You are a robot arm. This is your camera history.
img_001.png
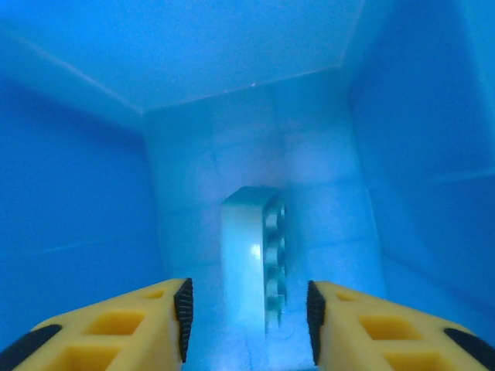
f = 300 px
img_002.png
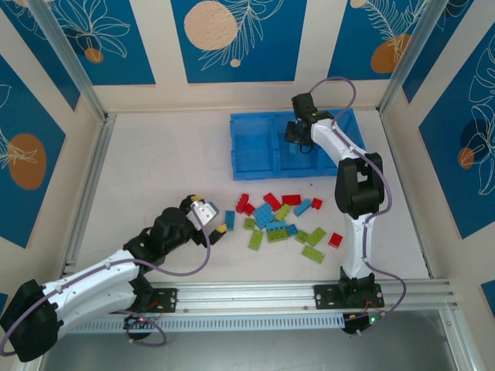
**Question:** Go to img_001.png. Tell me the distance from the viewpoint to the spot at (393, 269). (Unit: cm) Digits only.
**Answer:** 15.0

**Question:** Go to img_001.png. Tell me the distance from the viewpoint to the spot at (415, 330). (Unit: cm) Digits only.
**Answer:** 6.3

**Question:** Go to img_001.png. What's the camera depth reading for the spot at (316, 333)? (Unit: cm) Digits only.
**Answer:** 8.5

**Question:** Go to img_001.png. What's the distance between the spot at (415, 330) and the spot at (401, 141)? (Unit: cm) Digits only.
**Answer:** 7.2

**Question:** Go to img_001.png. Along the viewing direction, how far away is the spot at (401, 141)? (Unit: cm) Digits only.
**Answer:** 11.2

